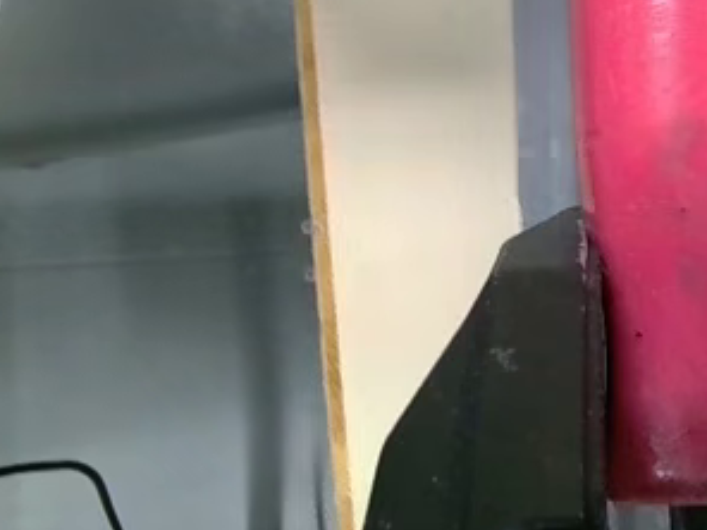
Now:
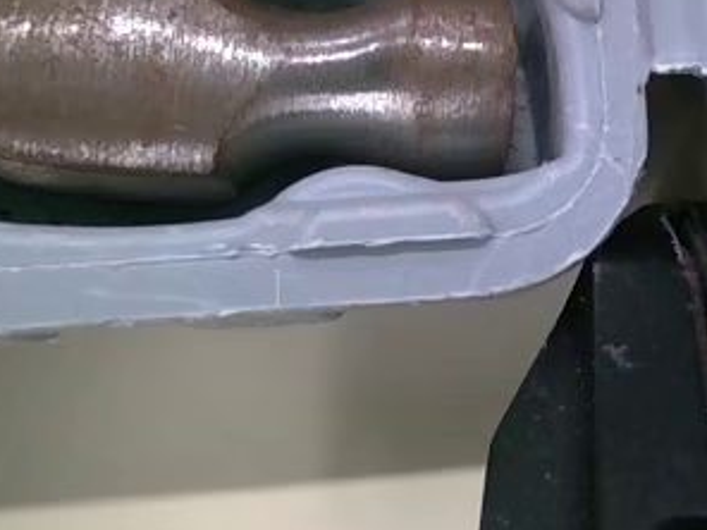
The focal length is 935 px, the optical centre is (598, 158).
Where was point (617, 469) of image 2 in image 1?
on the gripper
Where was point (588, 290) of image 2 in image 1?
on the gripper
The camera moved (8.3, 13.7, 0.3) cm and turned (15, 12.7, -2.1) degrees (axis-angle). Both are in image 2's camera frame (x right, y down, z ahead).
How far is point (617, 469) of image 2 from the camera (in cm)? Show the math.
In image 1: it moves with the camera, so can't triangulate
Estimated depth: about 6.0 cm
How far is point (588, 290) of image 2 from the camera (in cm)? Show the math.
In image 1: it moves with the camera, so can't triangulate
Estimated depth: about 7.8 cm
